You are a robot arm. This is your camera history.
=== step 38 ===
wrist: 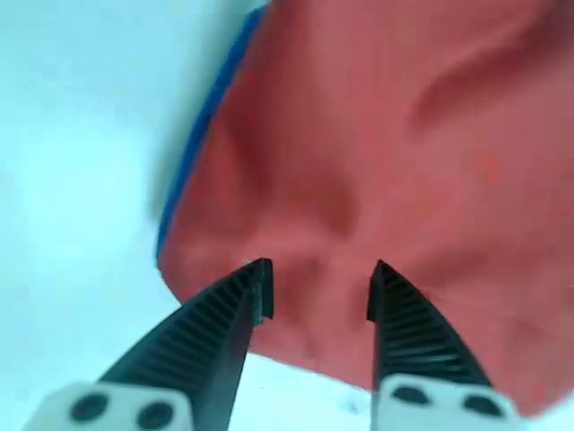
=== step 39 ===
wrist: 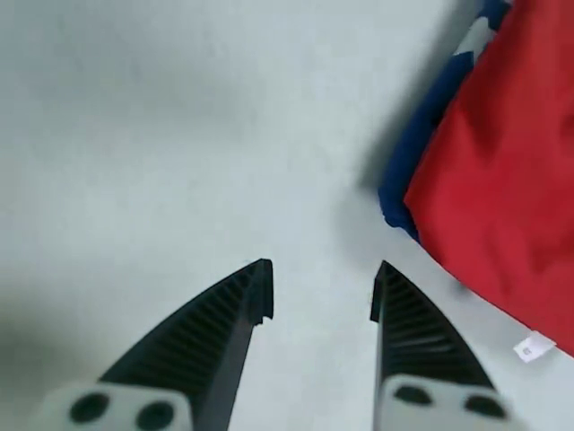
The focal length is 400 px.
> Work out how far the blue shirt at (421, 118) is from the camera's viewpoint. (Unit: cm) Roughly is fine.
21 cm
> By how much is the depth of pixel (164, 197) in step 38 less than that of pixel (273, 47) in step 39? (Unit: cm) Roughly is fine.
4 cm
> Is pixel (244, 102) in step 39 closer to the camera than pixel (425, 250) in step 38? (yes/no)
no
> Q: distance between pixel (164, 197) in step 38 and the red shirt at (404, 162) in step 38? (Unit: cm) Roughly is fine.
9 cm
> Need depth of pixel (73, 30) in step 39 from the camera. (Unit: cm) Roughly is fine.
19 cm
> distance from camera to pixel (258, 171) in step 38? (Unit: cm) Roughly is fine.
13 cm
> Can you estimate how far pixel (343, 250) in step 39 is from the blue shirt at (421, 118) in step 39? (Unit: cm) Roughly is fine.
8 cm
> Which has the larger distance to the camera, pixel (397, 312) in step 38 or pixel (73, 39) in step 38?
pixel (73, 39) in step 38
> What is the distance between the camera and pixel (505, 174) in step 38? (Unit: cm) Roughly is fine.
15 cm
